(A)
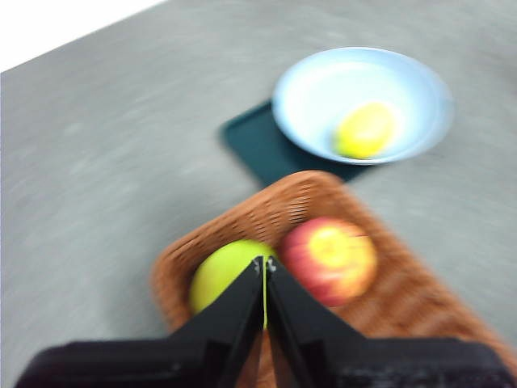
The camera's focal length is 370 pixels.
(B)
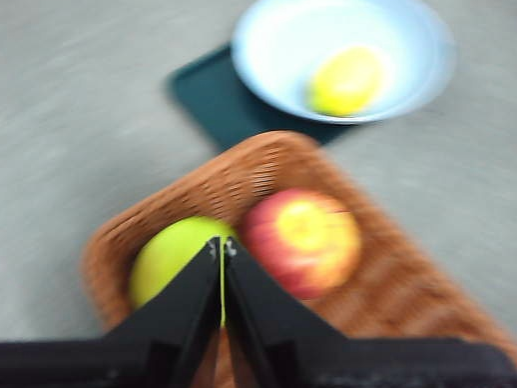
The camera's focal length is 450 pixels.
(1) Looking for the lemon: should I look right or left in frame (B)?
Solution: Right
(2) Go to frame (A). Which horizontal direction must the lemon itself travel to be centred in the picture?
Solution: Left
